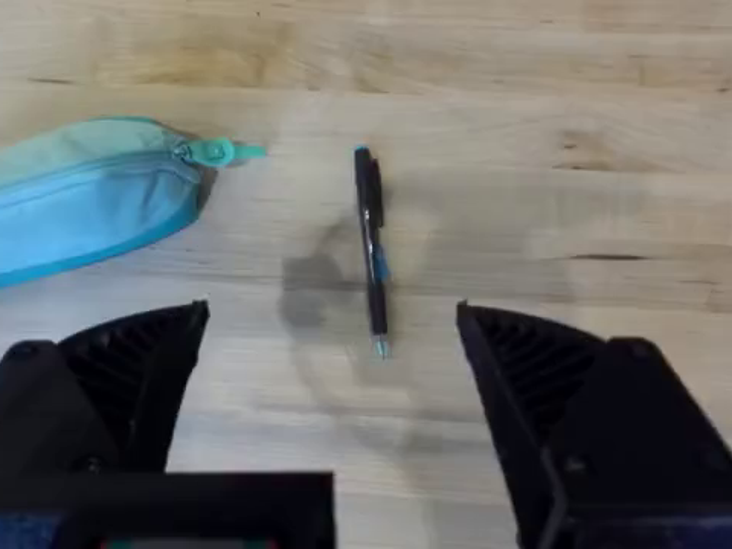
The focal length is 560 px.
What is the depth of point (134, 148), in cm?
32.3
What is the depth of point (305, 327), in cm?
39.8
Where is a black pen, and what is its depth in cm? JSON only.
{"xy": [369, 252], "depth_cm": 38.6}
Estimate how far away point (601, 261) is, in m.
0.382
